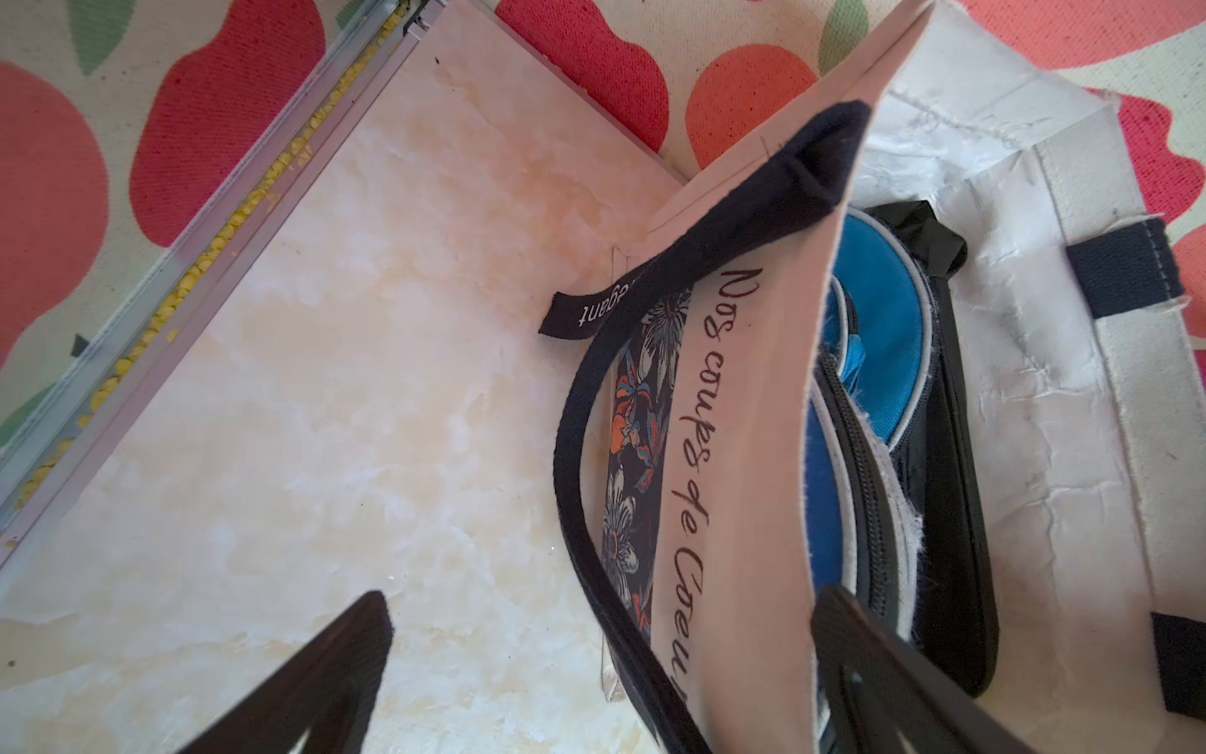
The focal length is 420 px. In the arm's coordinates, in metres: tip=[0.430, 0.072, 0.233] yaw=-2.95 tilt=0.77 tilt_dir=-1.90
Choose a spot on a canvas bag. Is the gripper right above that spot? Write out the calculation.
Canvas bag: pixel (986, 137)
Spot straight below the gripper: (458, 503)
Gap right in the picture ≈ 0.216 m
Gap up in the picture ≈ 0.177 m
Picture right, in the arm's axes = (cos(yaw), sin(yaw)) = (cos(-2.95), sin(-2.95)) = (-0.982, -0.190)
Picture up, in the arm's axes = (-sin(yaw), cos(yaw)) = (0.190, -0.982)
Move = gap right × picture right + gap up × picture up = 0.216 × (-0.982, -0.190) + 0.177 × (0.190, -0.982) = (-0.178, -0.215) m
Goal = tip + move = (0.430, 0.072) + (-0.178, -0.215) = (0.252, -0.143) m
Length of the move = √((-0.178)² + (-0.215)²) = 0.279 m
Lined up (within 0.02 m)? 0.279 ≥ 0.02, so no
